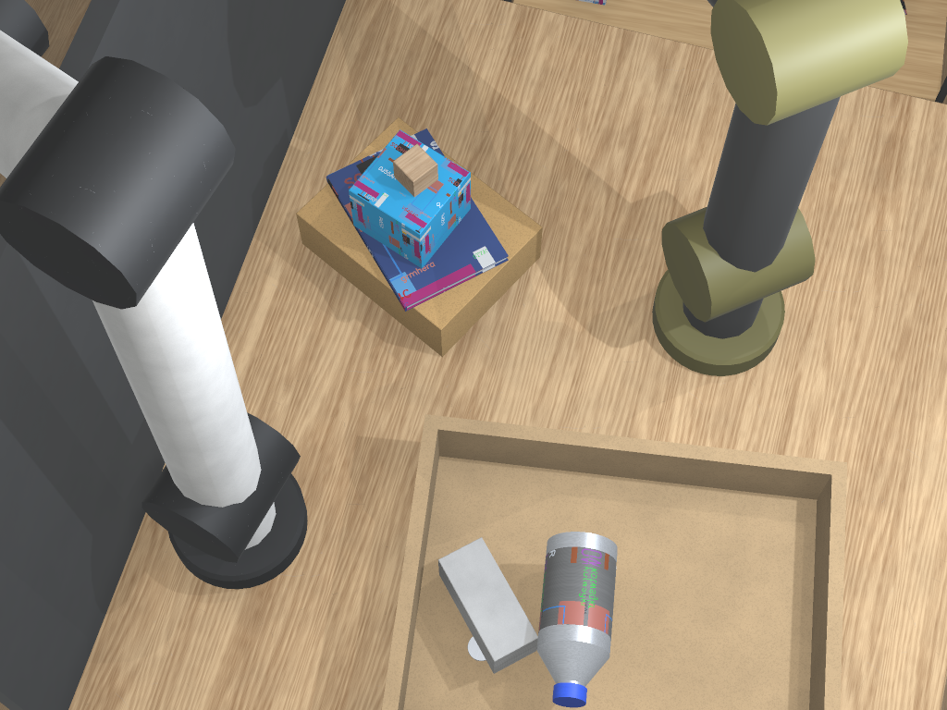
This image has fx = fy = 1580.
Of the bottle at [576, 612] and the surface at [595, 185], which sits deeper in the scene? Probably the surface at [595, 185].
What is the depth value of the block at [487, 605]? 145cm from the camera.
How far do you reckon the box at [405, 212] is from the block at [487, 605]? It comes to 38cm.
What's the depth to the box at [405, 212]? The box at [405, 212] sits about 152cm away.
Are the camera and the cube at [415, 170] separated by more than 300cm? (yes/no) No.
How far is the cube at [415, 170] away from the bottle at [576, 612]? About 44cm, straight-line.
